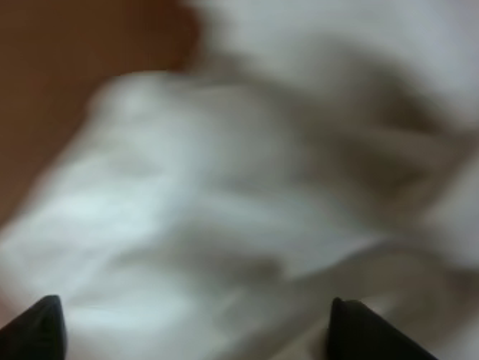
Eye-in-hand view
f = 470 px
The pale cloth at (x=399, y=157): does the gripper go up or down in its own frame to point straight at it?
The gripper should go up.
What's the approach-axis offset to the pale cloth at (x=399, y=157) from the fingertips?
It's 2.9 centimetres.
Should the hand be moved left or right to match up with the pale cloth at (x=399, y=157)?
Right!
